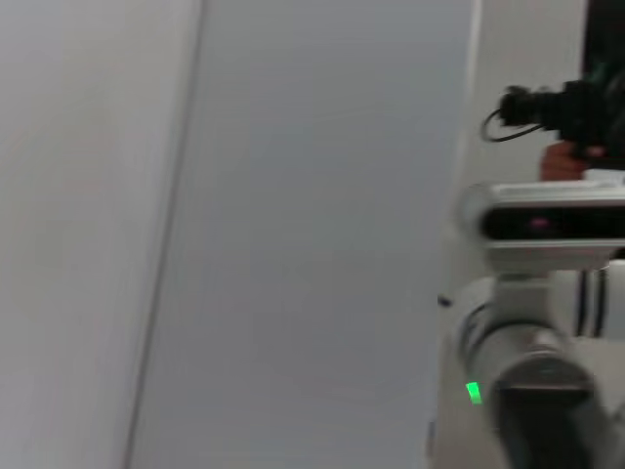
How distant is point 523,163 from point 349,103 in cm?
103.2

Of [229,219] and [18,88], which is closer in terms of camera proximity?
[18,88]

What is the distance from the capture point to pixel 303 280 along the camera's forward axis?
2.580 feet

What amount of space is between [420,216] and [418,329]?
14.5 cm

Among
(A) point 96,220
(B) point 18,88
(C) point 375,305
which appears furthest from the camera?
(C) point 375,305

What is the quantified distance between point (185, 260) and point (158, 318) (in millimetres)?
86

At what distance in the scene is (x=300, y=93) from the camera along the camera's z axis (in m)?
0.821

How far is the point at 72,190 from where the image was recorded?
0.604 m

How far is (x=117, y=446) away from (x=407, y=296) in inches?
16.13

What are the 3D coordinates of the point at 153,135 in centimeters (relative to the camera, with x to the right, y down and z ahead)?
(-19.1, -12.8, 75.0)

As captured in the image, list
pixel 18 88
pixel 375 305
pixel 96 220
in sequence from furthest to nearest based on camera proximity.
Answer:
pixel 375 305 → pixel 96 220 → pixel 18 88

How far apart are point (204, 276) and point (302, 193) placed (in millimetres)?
175

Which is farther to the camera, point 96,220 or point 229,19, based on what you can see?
point 229,19

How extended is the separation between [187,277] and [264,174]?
0.176 metres

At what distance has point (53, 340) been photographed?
60.0 cm

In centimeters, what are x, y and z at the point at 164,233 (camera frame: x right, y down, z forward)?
(-19.2, -0.6, 80.7)

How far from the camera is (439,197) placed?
76.7 cm

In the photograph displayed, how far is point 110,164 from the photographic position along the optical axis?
663 millimetres

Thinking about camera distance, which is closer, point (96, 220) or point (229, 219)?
point (96, 220)

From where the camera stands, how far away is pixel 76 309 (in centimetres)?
63.1

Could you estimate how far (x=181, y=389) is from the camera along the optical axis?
0.799 meters

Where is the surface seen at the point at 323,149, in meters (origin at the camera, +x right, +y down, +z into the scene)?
(0.024, -0.120, 0.804)

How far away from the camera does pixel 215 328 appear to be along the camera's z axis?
0.801 meters
